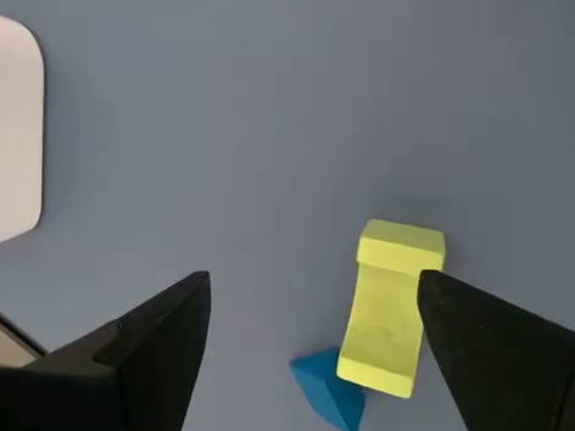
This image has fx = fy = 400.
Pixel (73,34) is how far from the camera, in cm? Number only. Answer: 21.0
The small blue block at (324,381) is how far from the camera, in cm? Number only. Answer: 17.4
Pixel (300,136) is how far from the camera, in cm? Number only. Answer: 17.9
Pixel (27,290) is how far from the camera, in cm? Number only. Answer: 27.5
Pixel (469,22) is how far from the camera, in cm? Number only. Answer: 14.7
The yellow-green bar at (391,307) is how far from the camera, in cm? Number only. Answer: 16.2
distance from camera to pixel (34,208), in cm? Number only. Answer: 24.2
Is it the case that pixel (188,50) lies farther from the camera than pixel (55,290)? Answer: No.
